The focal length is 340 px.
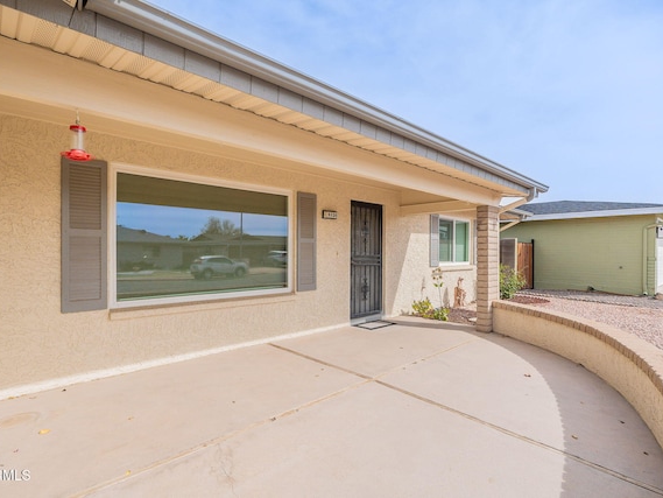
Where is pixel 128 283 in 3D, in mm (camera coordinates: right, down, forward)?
(-2435, 417, 3957)

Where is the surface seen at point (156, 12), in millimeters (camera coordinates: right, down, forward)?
(-1088, -1469, 2055)

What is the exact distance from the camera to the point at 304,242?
564 centimetres

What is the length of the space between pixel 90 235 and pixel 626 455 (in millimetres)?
5220

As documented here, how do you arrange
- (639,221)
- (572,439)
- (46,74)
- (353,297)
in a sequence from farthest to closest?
(639,221)
(353,297)
(572,439)
(46,74)

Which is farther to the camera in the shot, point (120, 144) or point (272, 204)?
point (272, 204)

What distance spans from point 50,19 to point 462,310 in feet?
29.5

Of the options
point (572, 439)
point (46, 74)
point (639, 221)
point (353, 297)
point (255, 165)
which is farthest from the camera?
point (639, 221)

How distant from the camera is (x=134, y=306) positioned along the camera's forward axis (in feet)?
12.9

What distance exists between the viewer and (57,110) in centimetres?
305

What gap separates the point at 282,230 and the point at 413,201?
10.4 feet

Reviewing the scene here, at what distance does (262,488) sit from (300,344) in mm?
3085

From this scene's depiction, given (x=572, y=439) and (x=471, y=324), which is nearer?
(x=572, y=439)

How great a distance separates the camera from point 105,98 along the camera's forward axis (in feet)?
7.69

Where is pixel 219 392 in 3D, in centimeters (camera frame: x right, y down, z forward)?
(-114, 146, 340)

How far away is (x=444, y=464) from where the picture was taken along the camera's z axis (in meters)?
2.38

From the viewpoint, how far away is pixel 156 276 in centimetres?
417

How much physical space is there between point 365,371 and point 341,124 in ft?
9.27

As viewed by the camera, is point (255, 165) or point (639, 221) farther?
point (639, 221)

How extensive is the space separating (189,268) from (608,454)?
15.0ft

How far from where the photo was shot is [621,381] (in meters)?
3.72

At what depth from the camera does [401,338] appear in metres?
5.63

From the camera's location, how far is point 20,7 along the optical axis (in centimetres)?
170
